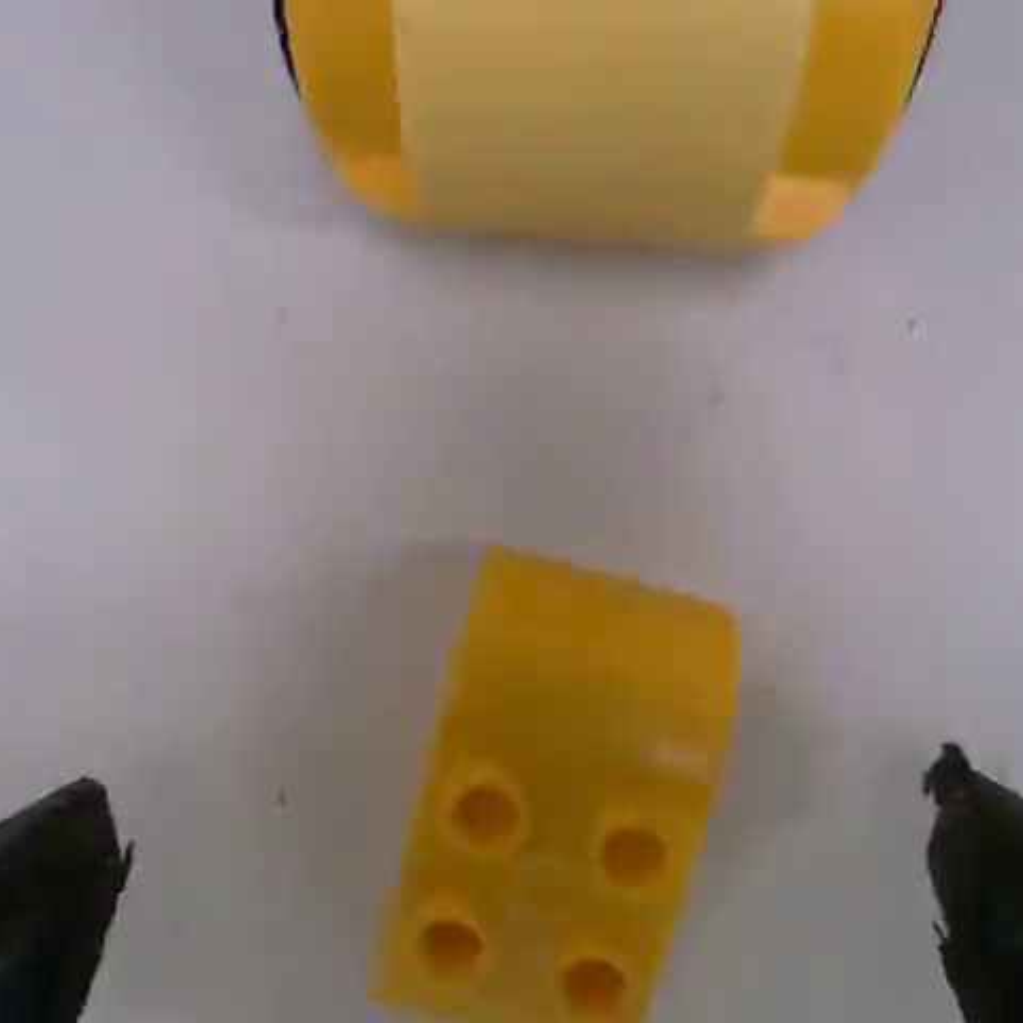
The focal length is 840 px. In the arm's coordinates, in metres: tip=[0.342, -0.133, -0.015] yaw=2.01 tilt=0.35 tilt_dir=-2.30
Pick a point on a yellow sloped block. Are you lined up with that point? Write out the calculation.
Yellow sloped block: at (567, 789)
Spot straight below the gripper: (525, 821)
Error right in the image ~ 0.006 m
Error up in the image ~ 0.008 m
Image right, in the arm's axes = (cos(yaw), sin(yaw)) = (cos(2.01), sin(2.01)) = (-0.425, 0.905)
Image up, in the arm's axes = (-sin(yaw), cos(yaw)) = (-0.905, -0.425)
Move = error right * image right + error up * image up = 0.006 * (-0.425, 0.905) + 0.008 * (-0.905, -0.425) = (-0.010, 0.002) m
New position = tip + move = (0.342, -0.133) + (-0.010, 0.002) = (0.332, -0.131) m
Length of the move = sqrt((-0.010)**2 + 0.002**2) = 0.010 m
Lined up (within 0.02 m)? 0.010 < 0.02, so yes
